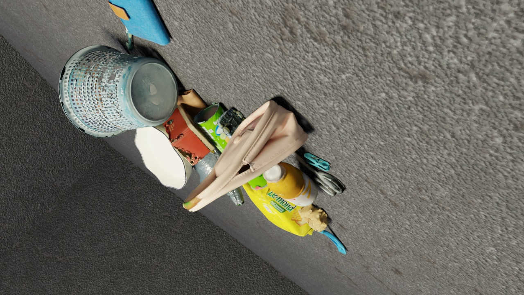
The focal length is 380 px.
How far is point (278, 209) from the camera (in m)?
1.025
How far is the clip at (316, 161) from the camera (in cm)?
72.5
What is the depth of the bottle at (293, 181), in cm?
76.3
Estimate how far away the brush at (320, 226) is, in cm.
102.6
